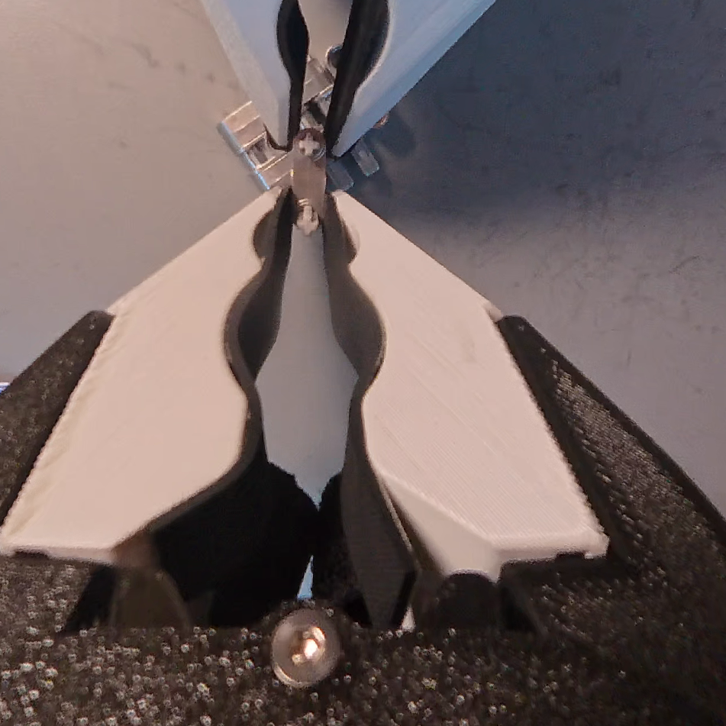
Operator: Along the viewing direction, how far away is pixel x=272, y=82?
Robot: Around 11.2 cm
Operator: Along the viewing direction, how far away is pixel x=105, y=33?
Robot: Around 14.1 cm
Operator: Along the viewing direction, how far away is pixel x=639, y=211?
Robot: Around 17.4 cm
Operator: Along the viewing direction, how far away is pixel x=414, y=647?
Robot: Around 5.8 cm
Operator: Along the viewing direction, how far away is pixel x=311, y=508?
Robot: Around 19.3 cm
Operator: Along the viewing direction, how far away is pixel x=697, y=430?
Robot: Around 19.9 cm
